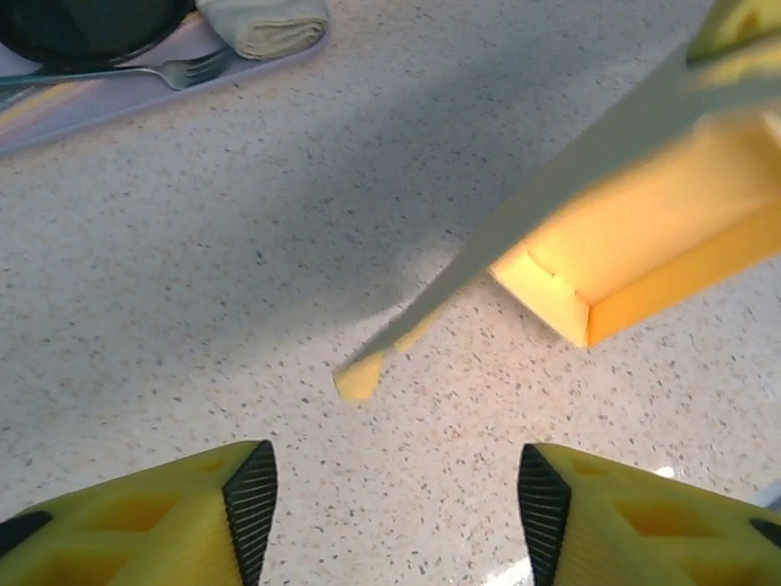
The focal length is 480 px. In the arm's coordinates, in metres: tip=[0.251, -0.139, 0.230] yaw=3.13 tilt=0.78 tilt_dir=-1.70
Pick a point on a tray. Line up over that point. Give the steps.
Tray: at (61, 110)
Where the gripper would land: (359, 449)
Offset right in the image ~ -0.223 m
Offset up in the image ~ 0.232 m
Image right, in the arm's axes = (cos(yaw), sin(yaw)) = (cos(3.13), sin(3.13)) = (-1.000, 0.012)
Image up, in the arm's axes = (-sin(yaw), cos(yaw)) = (-0.012, -1.000)
Move = offset right * image right + offset up * image up = -0.223 * (-1.000, 0.012) + 0.232 * (-0.012, -1.000) = (0.220, -0.235) m
Goal = tip + move = (0.251, -0.139) + (0.220, -0.235) = (0.471, -0.374) m
Distance to move = sqrt(0.220**2 + (-0.235)**2) = 0.322 m
Lined up before moving (within 0.02 m)? 0.322 >= 0.02, so no
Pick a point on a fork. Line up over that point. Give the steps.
Fork: at (179, 73)
Where the gripper would land: (359, 449)
Offset right in the image ~ -0.142 m
Offset up in the image ~ 0.267 m
Image right, in the arm's axes = (cos(yaw), sin(yaw)) = (cos(3.13), sin(3.13)) = (-1.000, 0.012)
Image up, in the arm's axes = (-sin(yaw), cos(yaw)) = (-0.012, -1.000)
Move = offset right * image right + offset up * image up = -0.142 * (-1.000, 0.012) + 0.267 * (-0.012, -1.000) = (0.139, -0.269) m
Goal = tip + move = (0.251, -0.139) + (0.139, -0.269) = (0.390, -0.408) m
Distance to move = sqrt(0.139**2 + (-0.269)**2) = 0.303 m
Lined up before moving (within 0.02 m)? 0.303 >= 0.02, so no
